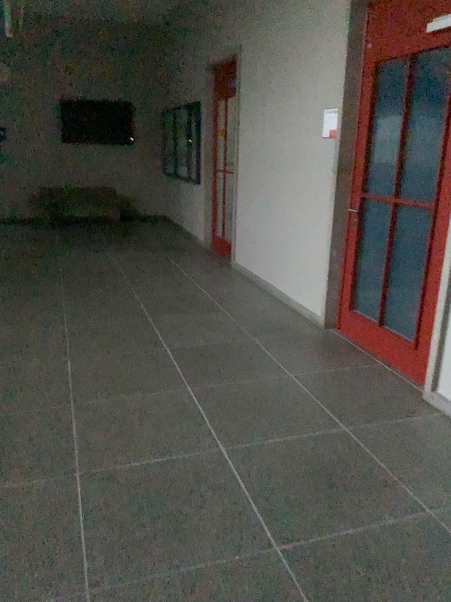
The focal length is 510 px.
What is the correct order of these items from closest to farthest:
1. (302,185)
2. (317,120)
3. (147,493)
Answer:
(147,493) → (317,120) → (302,185)

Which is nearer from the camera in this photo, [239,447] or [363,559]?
[363,559]

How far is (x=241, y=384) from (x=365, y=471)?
3.38ft

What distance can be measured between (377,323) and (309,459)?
1486 millimetres

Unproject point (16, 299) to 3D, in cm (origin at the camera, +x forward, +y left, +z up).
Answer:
(469, 191, 1)

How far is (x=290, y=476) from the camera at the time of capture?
2.34 metres

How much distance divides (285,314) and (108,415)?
2197mm

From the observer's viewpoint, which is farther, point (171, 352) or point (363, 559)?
point (171, 352)

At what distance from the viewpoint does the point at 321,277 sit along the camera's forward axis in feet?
13.7

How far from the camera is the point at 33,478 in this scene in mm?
2280

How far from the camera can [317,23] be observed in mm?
4008

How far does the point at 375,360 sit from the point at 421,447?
110cm

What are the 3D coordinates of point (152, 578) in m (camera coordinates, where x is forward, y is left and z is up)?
(1.78, 0.25, -0.95)

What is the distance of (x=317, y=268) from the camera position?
4.26 m

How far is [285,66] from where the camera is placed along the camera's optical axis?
457 cm

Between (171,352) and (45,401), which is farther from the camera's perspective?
(171,352)

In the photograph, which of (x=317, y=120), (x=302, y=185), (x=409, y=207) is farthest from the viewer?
(x=302, y=185)

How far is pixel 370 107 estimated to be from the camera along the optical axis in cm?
356

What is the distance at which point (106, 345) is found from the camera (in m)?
3.74

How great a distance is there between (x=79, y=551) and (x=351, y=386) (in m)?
1.92

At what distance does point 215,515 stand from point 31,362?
1902 millimetres

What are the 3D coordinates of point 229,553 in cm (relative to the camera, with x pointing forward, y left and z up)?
(189, -2, -93)

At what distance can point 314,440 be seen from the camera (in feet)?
8.63
